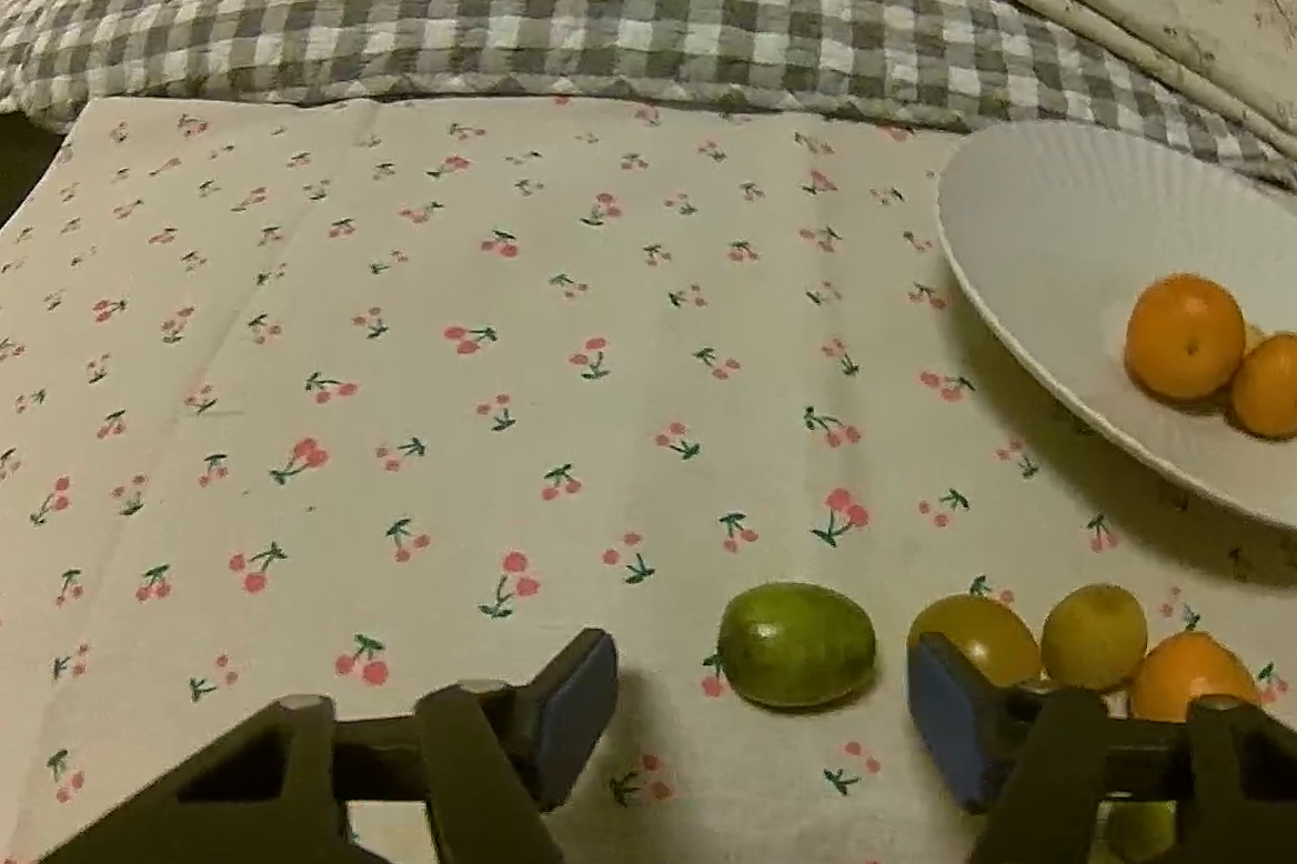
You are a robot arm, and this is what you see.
[request] is the green oval fruit at pixel (798, 646) over 0.7 in wide
Reply YES or NO.
[reply] YES
[request] Need to know the nearer one: the white plate or the green oval fruit at pixel (798, 646).
[reply] the green oval fruit
